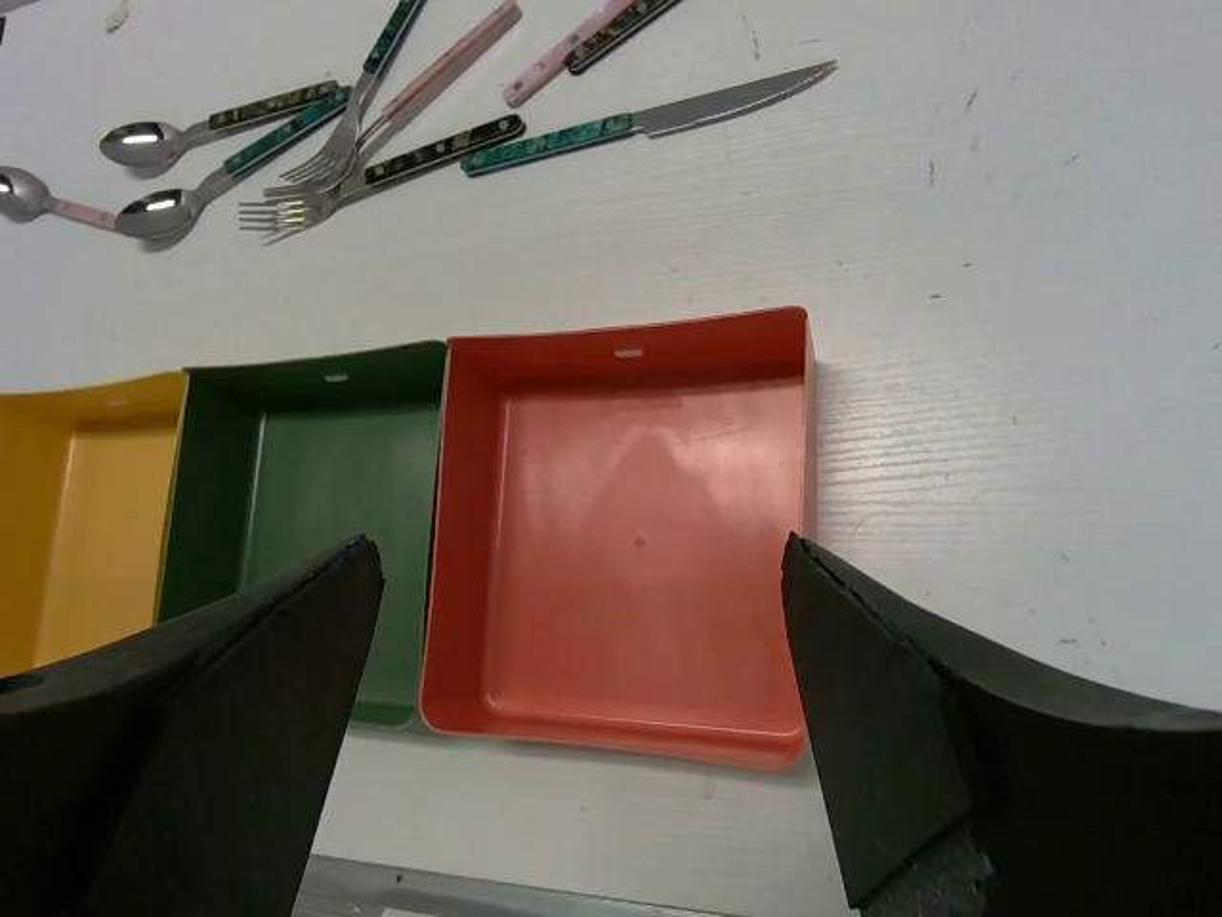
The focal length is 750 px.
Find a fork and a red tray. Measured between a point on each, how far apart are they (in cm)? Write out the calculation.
Fork: pixel (277, 218), depth ≈ 53.6 cm
Red tray: pixel (621, 488), depth ≈ 41.0 cm
Difference across the image ≈ 31.2 cm
Depth difference = 53.6 − 41.0 = 12.6 cm
Distance = √(difference across the image² + depth difference²) = √(31.2² + 12.6²) = 33.6 cm
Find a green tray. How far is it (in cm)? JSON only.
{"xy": [308, 453], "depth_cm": 48.7}
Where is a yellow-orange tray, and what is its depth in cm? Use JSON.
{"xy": [86, 453], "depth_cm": 55.5}
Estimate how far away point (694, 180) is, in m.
0.432
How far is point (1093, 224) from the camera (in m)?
0.356
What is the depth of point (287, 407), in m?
0.490
